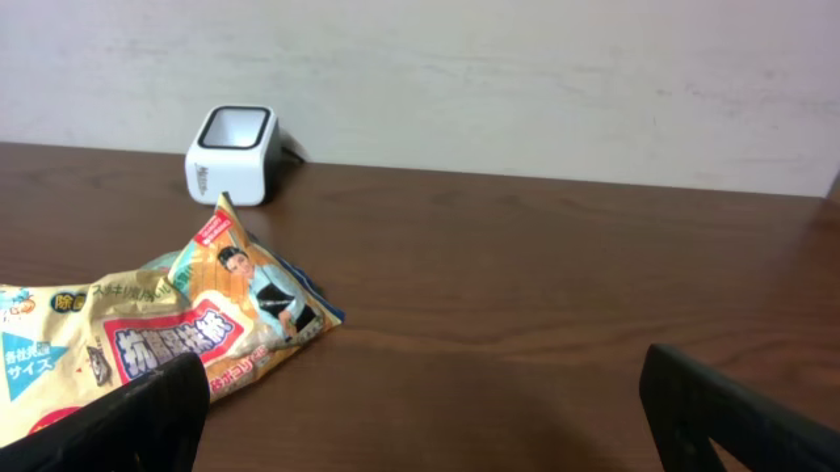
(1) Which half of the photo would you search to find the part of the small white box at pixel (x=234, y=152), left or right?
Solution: left
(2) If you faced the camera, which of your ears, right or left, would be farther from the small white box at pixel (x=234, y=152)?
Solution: left
